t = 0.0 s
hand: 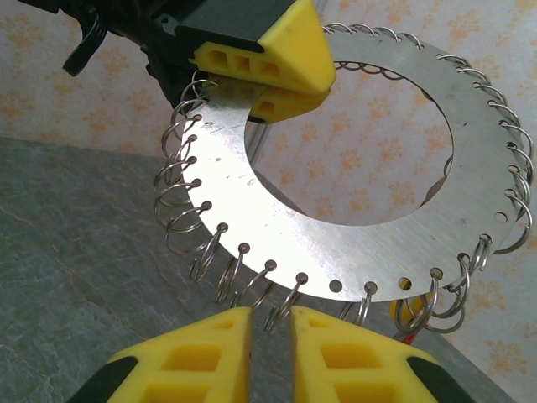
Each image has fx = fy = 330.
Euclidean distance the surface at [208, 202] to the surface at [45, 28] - 60.6 centimetres
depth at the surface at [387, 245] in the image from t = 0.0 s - 11.3 centimetres
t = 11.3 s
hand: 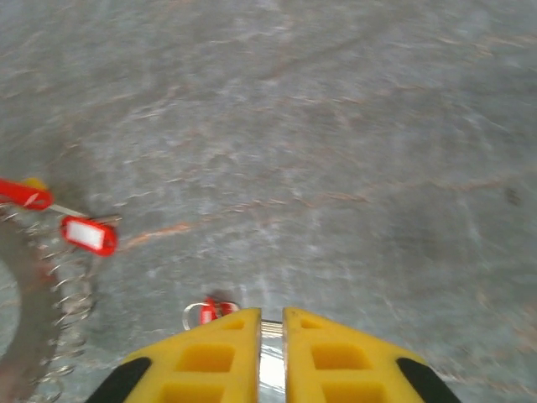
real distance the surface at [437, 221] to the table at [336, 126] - 7.3 centimetres
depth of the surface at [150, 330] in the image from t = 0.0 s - 33.3 centimetres
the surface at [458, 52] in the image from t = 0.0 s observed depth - 58.4 centimetres
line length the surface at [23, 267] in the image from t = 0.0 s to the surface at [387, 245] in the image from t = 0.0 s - 37.3 centimetres
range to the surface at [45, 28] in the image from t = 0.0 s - 53.5 centimetres
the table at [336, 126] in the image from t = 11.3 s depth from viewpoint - 18.4 centimetres
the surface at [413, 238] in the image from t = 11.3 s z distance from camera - 16.3 centimetres
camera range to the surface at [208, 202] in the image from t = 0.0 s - 12.6 centimetres
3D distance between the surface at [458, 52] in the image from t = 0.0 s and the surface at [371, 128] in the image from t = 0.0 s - 20.4 centimetres
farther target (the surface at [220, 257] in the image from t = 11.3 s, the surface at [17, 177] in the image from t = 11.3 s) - the surface at [17, 177] in the image from t = 11.3 s
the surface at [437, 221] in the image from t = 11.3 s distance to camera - 16.0 centimetres
